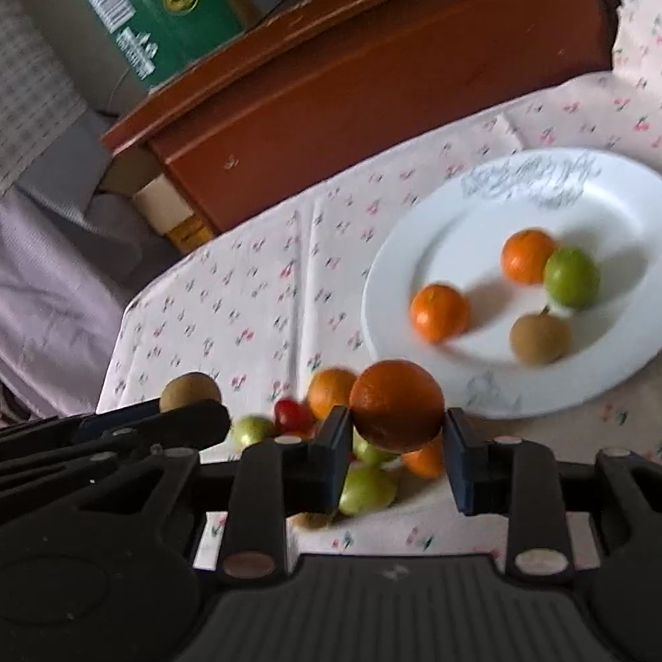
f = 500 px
1. Suppose another picture is butted against this photo's left edge. Is the green fruit seen at (572, 277) nearer that shared border than the opposite edge?
1: no
2: yes
1
2. Leaving out the nearer of the orange seen at (398, 412) and the kiwi seen at (540, 339) to the camera, is the orange seen at (398, 412) the one left?
1: no
2: yes
1
3. If a robot correctly reported which side of the orange seen at (398, 412) the green fruit seen at (572, 277) is on, what did it report, left or right?
1: right
2: left
1
4. Which side of the image is free of the white plate seen at (648, 201), left or right?
1: right
2: left
2
5. If a torch held at the camera lights two identical objects, which ends up lit more weakly, the kiwi seen at (540, 339) or the orange seen at (398, 412)?
1: the kiwi
2: the orange
1
